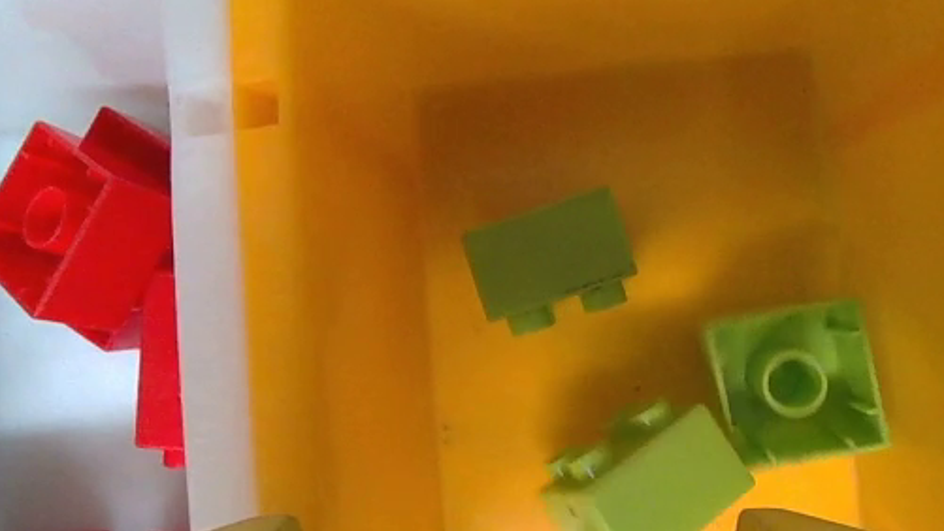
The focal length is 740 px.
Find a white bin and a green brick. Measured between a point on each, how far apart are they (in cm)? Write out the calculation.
White bin: pixel (49, 17), depth ≈ 12.6 cm
Green brick: pixel (796, 379), depth ≈ 15.1 cm
Difference in the image plane ≈ 15.4 cm
Depth difference = 15.1 − 12.6 = 2.5 cm
Distance = √(difference in the image plane² + depth difference²) = √(15.4² + 2.5²) = 15.6 cm
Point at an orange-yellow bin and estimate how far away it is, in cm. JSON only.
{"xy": [796, 32], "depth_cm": 15.8}
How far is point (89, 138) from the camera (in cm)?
15.6
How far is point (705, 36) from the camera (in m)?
0.157
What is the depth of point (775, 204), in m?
0.173
